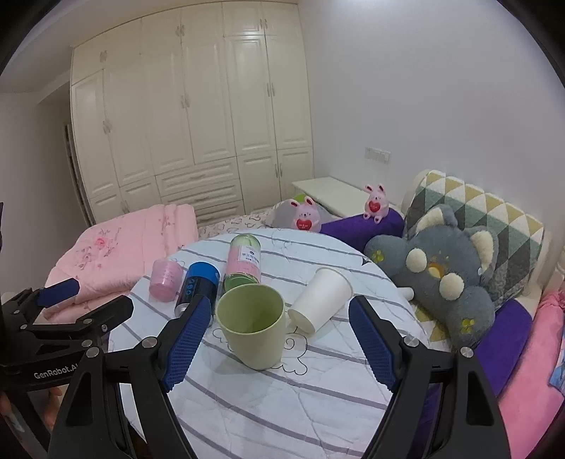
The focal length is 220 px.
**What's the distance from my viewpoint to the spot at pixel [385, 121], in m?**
1.102 m

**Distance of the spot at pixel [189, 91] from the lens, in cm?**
147.3 cm

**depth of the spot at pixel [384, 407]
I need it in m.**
0.181 m

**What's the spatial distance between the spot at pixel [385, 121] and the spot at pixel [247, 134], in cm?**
124.8 cm

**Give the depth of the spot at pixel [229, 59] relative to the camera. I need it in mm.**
1424 mm

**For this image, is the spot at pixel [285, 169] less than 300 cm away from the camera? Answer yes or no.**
yes

